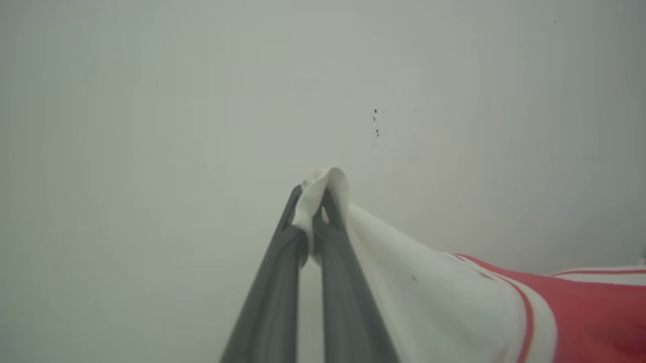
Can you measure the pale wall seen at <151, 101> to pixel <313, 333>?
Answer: about 375 millimeters
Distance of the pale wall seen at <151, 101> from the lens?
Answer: about 314 millimeters
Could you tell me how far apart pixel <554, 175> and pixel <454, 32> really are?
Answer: about 269 millimeters
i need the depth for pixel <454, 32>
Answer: about 375 millimeters
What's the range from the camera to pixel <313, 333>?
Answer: about 330 millimeters
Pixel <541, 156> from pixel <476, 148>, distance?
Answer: about 112 millimeters
